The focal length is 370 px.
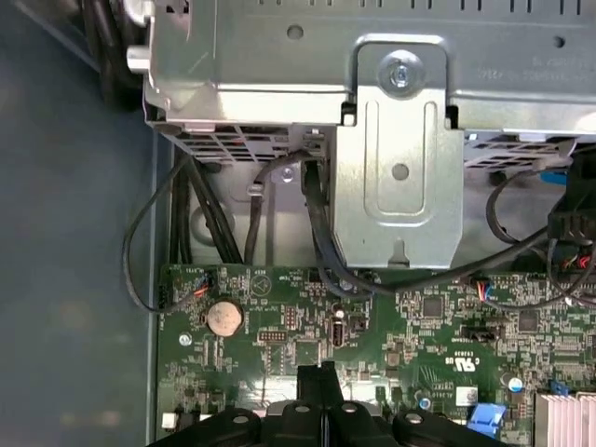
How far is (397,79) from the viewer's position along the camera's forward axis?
5.42 inches

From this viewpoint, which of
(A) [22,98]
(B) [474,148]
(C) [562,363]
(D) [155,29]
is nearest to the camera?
(A) [22,98]

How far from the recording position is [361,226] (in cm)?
13.7

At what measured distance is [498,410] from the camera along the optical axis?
0.689 feet

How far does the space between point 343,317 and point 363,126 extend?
11.9cm

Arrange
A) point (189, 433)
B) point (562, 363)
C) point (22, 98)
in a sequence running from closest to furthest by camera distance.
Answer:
point (189, 433) < point (22, 98) < point (562, 363)

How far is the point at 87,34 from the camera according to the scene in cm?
12.6

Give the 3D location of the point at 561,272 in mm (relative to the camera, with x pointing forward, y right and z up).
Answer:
(215, 156, -26)

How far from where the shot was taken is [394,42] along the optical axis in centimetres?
13.8

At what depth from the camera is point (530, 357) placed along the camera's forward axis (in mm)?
219

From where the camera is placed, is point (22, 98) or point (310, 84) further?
point (310, 84)

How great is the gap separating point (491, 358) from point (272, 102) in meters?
0.194

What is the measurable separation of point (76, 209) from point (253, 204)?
4.34 inches

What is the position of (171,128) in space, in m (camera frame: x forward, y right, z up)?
(0.148, -0.050, 0.040)

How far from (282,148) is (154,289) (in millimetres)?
109

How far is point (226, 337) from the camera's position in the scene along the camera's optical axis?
8.60 inches

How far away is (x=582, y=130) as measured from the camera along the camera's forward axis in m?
0.141

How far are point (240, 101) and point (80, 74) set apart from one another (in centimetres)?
6.1

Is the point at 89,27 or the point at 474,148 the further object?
the point at 474,148

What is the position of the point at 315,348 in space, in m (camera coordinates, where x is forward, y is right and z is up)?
(0.219, 0.011, -0.072)

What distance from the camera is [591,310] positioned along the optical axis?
0.721ft

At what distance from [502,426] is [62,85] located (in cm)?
28.1

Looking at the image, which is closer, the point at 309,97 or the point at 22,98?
the point at 22,98
